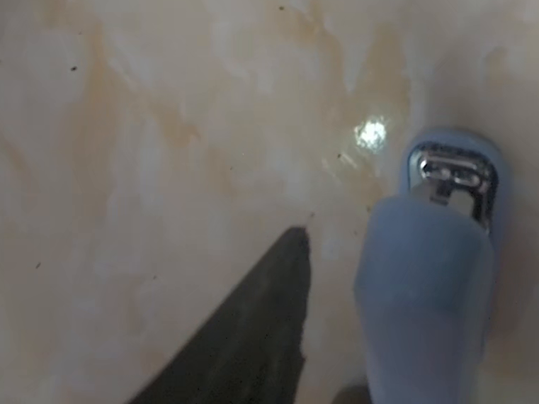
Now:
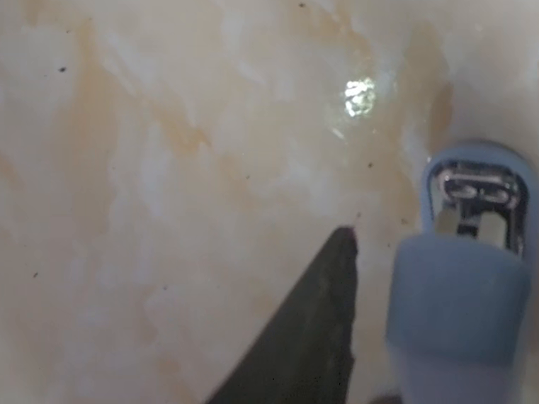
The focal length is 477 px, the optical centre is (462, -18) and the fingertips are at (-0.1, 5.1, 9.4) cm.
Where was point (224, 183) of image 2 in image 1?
[211, 174]
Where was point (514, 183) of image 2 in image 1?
[486, 168]
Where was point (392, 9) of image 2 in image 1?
[359, 11]
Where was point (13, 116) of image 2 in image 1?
[29, 112]
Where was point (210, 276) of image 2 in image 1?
[196, 266]
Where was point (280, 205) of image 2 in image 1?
[259, 195]
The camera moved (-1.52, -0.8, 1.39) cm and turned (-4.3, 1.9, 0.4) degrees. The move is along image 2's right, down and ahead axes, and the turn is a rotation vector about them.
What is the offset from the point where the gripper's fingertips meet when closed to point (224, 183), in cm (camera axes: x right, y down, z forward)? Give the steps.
Match in image 1: (211, 174)
Lens distortion: small
Without the rotation = (211, 174) rotated by (4.3, -1.9, -0.4) degrees = (199, 138)
Shift in y = 138 - 183 = -45 px
Pixels from centre = 138 - (-18) = 156 px
Depth = (focal length × move down - pixels from centre × move ahead) / shift = (477 × (-0.8) - 156 × 1.39) / (-45) = (-381.6 - 216.84) / (-45) = -598.44 / (-45) = 13.3 cm
Right of the camera ≈ -6.6 cm
Down from the camera ≈ 5.2 cm
From the fingertips = (right, down, depth) - fingertips = (-6.6, 5.2, 13.3) - (-0.1, 5.1, 9.4) = (-6.5, 0.1, 3.9) cm
Between the fingers? no
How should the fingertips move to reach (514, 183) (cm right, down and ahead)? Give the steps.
Match in image 1: (486, 168)
Lens distortion: small
Without the rotation = (486, 168) rotated by (4.3, -1.9, -0.4) degrees = (471, 128)
Shift in y = 128 - 183 = -55 px
Pixels from centre = 128 - (-18) = 146 px
Depth = (focal length × move down - pixels from centre × move ahead) / shift = (477 × (-0.8) - 146 × 1.39) / (-55) = (-381.6 - 202.94) / (-55) = -584.54 / (-55) = 10.6 cm
Right of the camera ≈ 1.2 cm
Down from the camera ≈ 4.2 cm
From the fingertips = (right, down, depth) - fingertips = (1.2, 4.2, 10.6) - (-0.1, 5.1, 9.4) = (1.3, -0.9, 1.2) cm
Between the fingers? maybe
